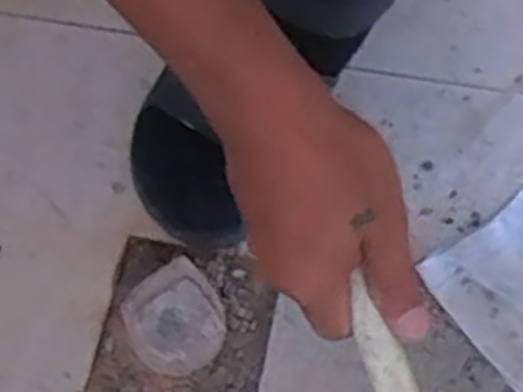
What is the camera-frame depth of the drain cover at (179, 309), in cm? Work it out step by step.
Opposite edges: (145, 277), (206, 366)
Actual size parallel to the image plane ≈ 6.3 cm
Size in the image = √((206 - 145)² + (366 - 277)²) = 108 px
Focal length ≈ 900 px
Distance from the camera = focal length · actual size / size in the image = 900 · 6.3 / 108 = 52.5 cm
